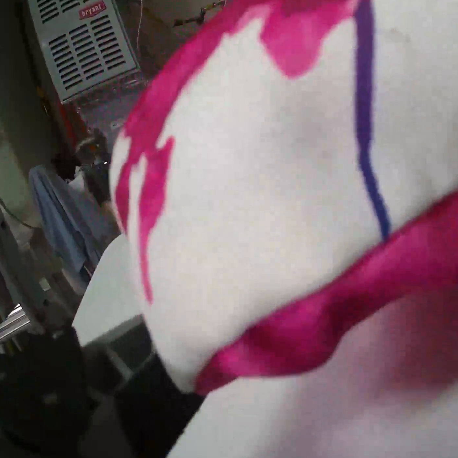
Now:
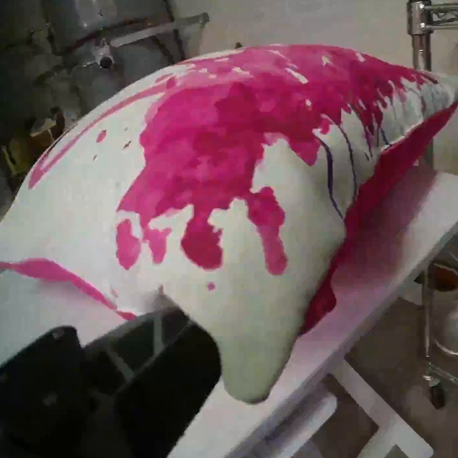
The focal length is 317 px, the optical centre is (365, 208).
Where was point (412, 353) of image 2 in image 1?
out of view
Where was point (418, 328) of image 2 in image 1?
out of view
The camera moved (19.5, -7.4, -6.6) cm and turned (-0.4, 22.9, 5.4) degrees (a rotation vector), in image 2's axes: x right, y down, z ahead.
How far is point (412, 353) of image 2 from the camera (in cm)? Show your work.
Same point in image 1: out of view, so can't triangulate
Estimated depth ≈ 100.8 cm
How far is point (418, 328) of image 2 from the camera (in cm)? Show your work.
Same point in image 1: out of view, so can't triangulate
Estimated depth ≈ 108.1 cm
